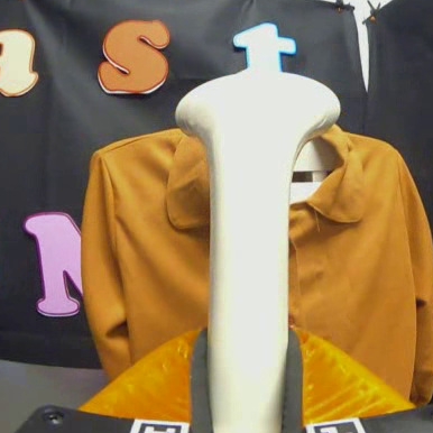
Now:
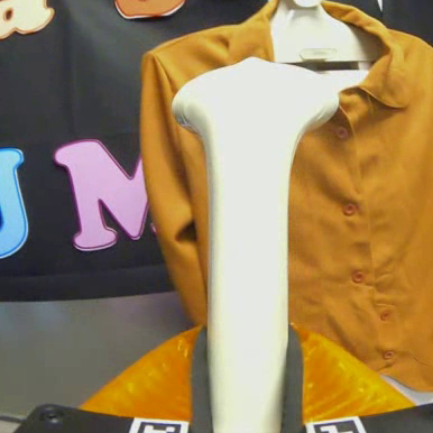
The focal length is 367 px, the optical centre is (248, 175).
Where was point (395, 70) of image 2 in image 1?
[350, 182]
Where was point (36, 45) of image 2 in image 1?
[18, 108]
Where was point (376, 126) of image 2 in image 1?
[322, 243]
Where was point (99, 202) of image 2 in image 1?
[64, 273]
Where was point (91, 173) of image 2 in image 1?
[58, 245]
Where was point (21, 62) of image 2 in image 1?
[2, 123]
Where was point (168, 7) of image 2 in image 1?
[149, 85]
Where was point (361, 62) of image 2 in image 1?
[316, 172]
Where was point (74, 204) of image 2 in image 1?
[40, 272]
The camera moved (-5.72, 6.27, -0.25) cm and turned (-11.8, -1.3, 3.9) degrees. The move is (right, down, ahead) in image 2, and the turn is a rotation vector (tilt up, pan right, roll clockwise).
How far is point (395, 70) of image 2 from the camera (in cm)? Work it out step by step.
Same point in image 1: (350, 182)
Lens distortion: too large to triangulate
Depth by eye ≈ 42.0 cm
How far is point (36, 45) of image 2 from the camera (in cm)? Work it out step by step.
Same point in image 1: (18, 108)
Lens distortion: too large to triangulate
Depth by eye ≈ 78.2 cm
